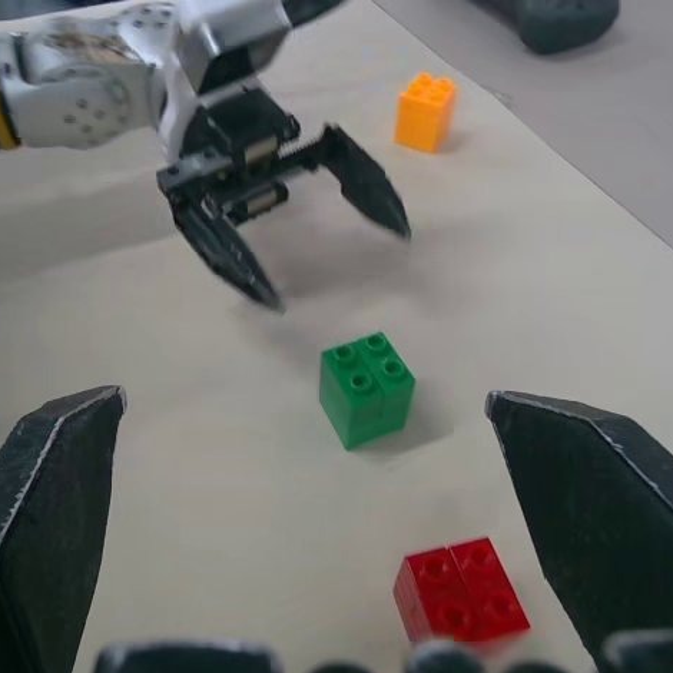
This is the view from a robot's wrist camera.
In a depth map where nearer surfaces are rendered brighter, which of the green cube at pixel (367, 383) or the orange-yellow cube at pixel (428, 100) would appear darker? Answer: the orange-yellow cube
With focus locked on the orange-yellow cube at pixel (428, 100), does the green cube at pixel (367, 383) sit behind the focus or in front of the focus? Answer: in front of the focus
